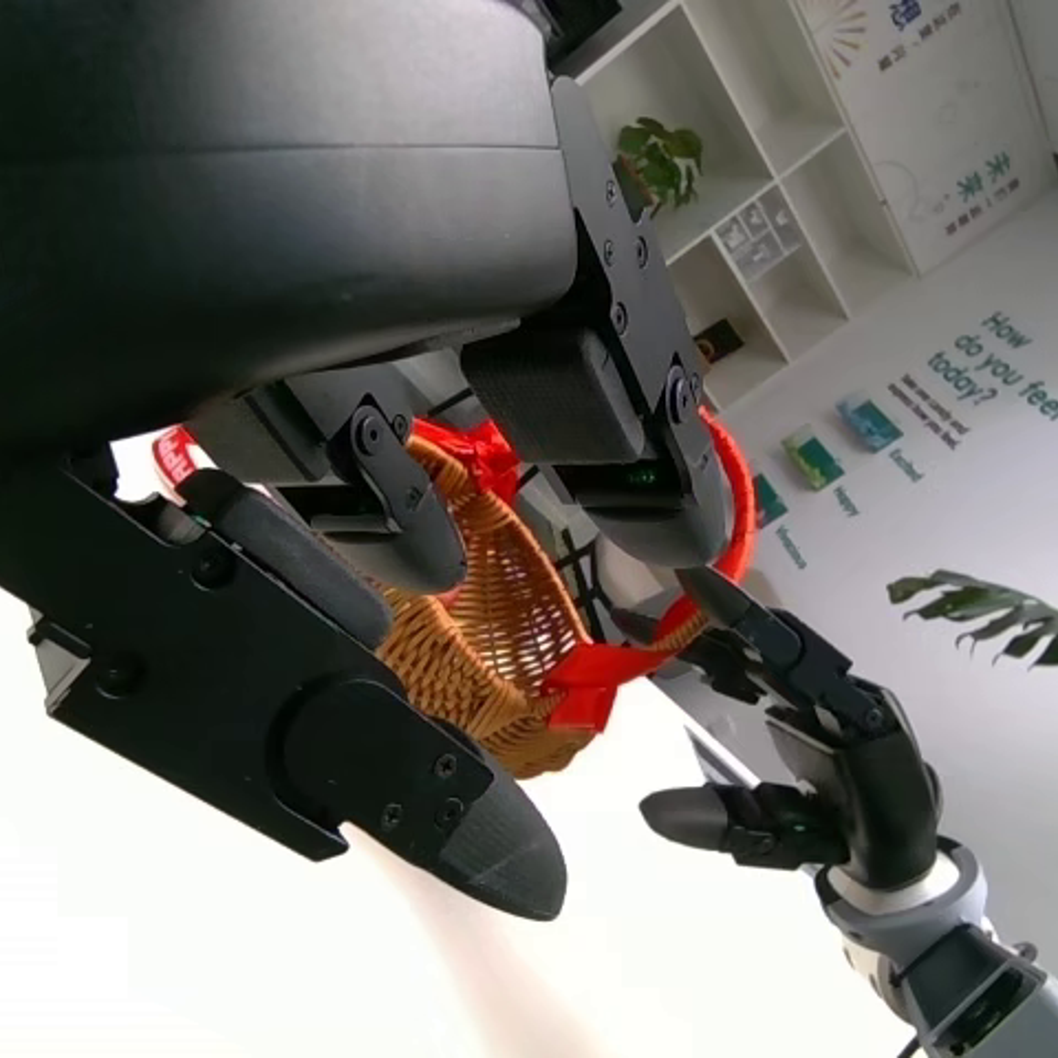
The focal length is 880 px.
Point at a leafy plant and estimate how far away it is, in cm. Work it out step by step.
Pixel: (662, 155)
Edge pixels: (644, 118), (687, 202)
Apparent span = √((687 - 644)² + (202 - 118)²) = 94 px
Actual span ≈ 38.7 cm
Depth = focal length · actual span / apparent span = 880 · 38.7 / 94 = 362.3 cm
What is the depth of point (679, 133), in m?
3.659
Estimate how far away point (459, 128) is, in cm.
8.0
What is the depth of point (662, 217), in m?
3.796
